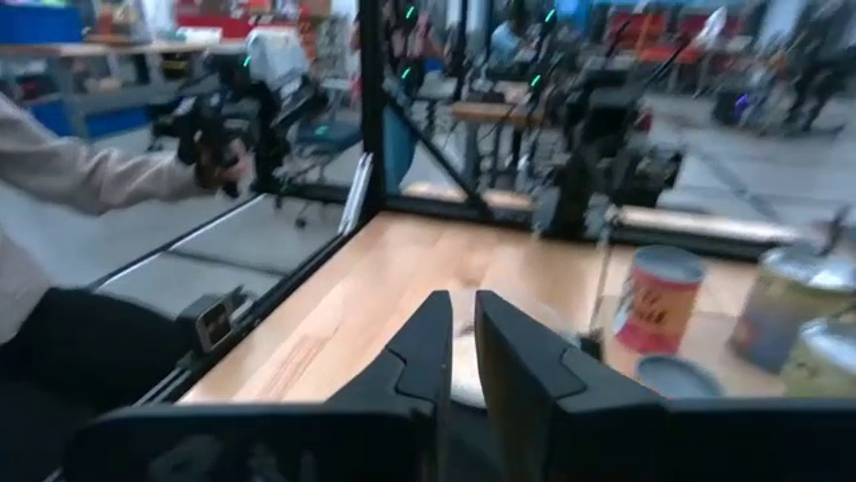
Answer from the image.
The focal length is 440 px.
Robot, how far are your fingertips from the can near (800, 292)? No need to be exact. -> 16 inches
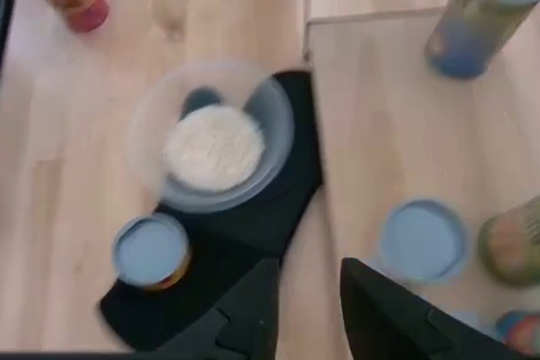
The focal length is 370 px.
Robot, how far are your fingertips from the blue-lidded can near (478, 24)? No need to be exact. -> 12 inches
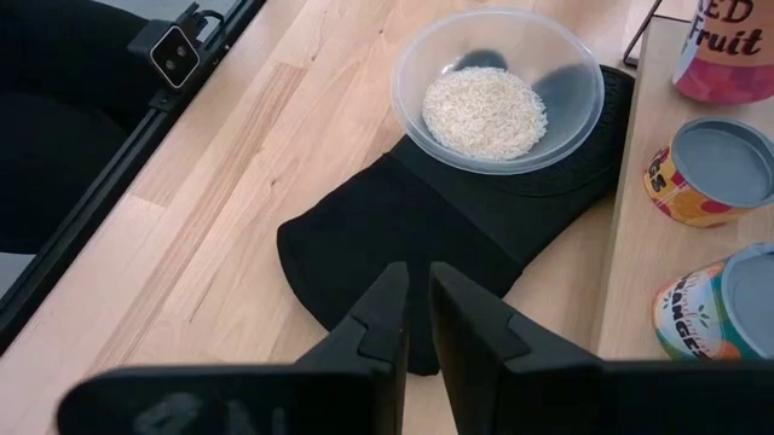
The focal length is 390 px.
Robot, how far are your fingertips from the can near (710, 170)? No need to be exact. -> 9 inches
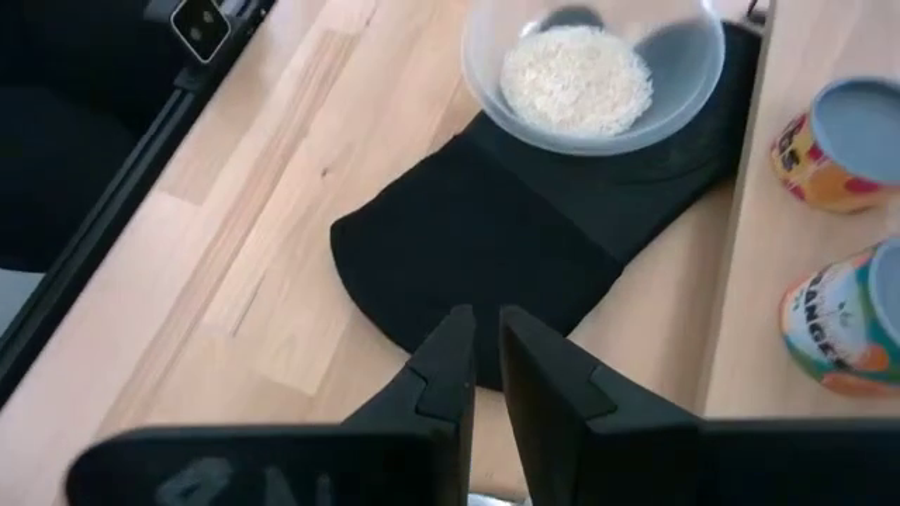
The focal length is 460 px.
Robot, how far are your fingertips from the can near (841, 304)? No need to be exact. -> 7 inches
